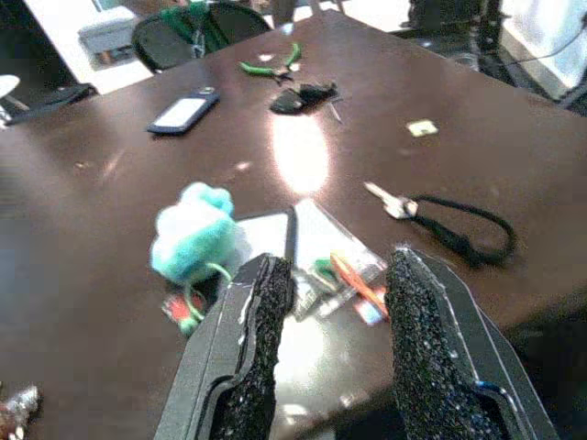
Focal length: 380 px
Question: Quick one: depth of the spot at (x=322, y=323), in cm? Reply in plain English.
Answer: Somewhere near 22.2 centimetres.

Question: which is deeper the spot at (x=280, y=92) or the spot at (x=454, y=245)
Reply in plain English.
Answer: The spot at (x=280, y=92), by depth.

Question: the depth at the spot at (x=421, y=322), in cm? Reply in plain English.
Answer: Depth: 8.1 centimetres.

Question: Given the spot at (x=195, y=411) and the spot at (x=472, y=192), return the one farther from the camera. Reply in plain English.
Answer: Looks like the spot at (x=472, y=192).

